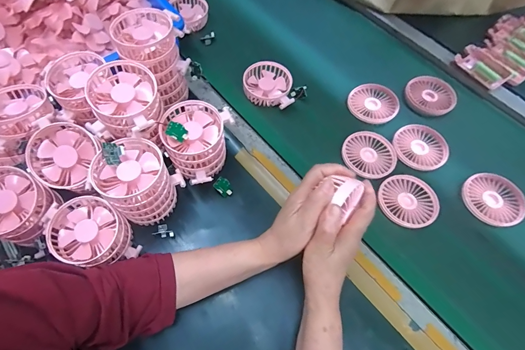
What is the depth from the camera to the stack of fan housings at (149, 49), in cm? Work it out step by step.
Opposite edges: (130, 10), (174, 104)
Real size across the line of sight ≈ 17.3 cm
Apparent size = √((174 − 130)² + (104 − 10)²) = 104 px
Focal length ≈ 300 px
Distance from the camera = focal length × real size / apparent size = 300 × 17.3 / 104 = 49.9 cm
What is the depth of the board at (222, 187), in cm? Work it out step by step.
Opposite edges: (216, 179), (231, 195)
Real size across the line of sight ≈ 3.6 cm
Apparent size = √((231 − 216)² + (195 − 179)²) = 22 px
Distance from the camera = focal length × real size / apparent size = 300 × 3.6 / 22 = 49.1 cm
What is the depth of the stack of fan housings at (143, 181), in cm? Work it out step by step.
Opposite edges: (99, 151), (166, 217)
Real size across the line of sight ≈ 13.3 cm
Apparent size = √((166 − 99)² + (217 − 151)²) = 94 px
Distance from the camera = focal length × real size / apparent size = 300 × 13.3 / 94 = 42.4 cm
